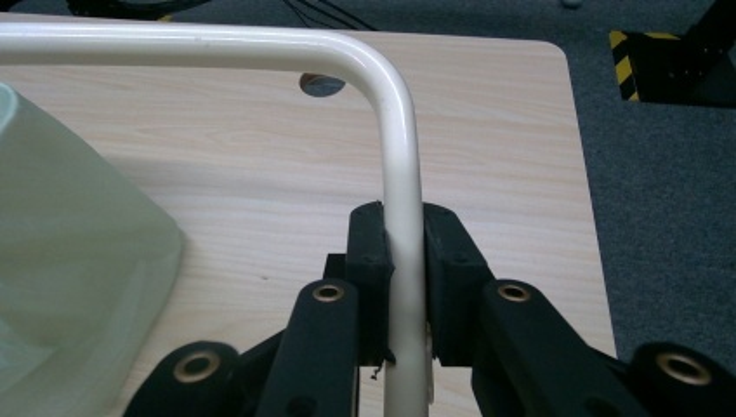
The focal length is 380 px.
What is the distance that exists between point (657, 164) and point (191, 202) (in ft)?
4.42

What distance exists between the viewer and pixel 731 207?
1.08 meters

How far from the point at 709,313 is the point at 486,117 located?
1.02 m

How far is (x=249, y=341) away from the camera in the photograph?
265 mm

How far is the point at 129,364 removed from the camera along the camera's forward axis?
26.1 cm

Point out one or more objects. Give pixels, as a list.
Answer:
- tube (400, 174)

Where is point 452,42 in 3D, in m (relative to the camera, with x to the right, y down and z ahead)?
(0.094, -0.183, 0.417)

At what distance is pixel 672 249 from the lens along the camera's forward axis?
1031 mm

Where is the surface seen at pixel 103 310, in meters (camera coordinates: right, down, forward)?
(-0.181, 0.070, 0.256)

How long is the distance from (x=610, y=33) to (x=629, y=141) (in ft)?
1.70

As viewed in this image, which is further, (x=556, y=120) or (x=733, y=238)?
(x=733, y=238)

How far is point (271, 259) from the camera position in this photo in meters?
0.30

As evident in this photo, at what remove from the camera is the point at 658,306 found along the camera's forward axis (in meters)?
0.96

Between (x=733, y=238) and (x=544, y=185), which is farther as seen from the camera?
(x=733, y=238)

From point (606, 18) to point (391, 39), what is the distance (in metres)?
1.50

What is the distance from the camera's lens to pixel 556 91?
371 mm

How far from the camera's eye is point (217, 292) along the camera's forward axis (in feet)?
0.93

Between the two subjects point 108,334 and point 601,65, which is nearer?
point 108,334
